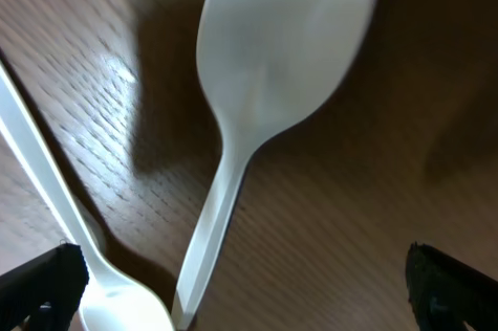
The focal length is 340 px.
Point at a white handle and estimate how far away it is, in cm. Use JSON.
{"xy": [200, 259], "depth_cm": 13.0}
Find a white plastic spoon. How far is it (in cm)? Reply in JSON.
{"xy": [288, 5], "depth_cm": 8.8}
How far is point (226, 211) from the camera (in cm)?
11.8
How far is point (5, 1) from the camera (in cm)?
9.0
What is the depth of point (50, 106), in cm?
10.3
